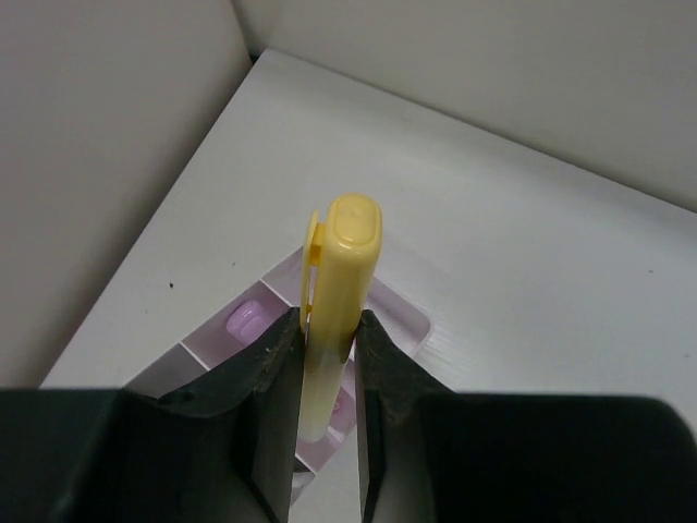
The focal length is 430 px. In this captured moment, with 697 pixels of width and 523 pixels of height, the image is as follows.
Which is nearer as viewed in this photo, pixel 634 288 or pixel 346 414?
pixel 346 414

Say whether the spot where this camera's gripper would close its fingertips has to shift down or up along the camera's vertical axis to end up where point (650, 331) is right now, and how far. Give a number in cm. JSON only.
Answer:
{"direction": "down", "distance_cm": 2.9}

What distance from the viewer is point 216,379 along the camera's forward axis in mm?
84

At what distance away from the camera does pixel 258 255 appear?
34.5 cm

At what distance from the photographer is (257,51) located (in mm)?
413

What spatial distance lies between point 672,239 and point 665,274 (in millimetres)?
29

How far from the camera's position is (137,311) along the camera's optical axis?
34.1 cm

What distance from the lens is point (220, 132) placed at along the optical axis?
1.256ft

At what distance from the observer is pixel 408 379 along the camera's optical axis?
84 mm

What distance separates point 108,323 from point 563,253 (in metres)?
0.362

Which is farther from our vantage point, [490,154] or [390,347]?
[490,154]

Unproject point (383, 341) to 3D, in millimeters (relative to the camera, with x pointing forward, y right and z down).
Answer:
(109, 10, 19)

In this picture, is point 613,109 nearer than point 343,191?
Yes

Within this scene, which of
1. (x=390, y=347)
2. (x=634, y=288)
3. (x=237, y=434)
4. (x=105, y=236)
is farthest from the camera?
(x=105, y=236)

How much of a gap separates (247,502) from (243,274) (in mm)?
281

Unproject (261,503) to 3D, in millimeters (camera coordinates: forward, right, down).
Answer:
(76, -15, 42)

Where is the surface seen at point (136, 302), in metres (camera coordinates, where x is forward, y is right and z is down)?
(0.344, -0.168, 0.028)

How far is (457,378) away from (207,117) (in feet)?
1.042

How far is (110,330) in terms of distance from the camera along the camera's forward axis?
339mm

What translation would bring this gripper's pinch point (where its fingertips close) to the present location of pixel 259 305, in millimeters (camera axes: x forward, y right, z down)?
(89, -42, 4)

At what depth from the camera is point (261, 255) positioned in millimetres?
344

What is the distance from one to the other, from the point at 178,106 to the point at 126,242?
12.6 centimetres

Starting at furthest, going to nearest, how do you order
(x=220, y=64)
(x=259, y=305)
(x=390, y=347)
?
(x=220, y=64) → (x=259, y=305) → (x=390, y=347)

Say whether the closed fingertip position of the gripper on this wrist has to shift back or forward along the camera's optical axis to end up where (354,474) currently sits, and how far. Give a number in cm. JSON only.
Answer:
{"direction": "forward", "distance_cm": 14.3}

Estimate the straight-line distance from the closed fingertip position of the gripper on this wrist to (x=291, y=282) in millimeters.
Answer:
111

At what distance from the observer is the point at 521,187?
13.44 inches

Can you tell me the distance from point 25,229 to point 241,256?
145 millimetres
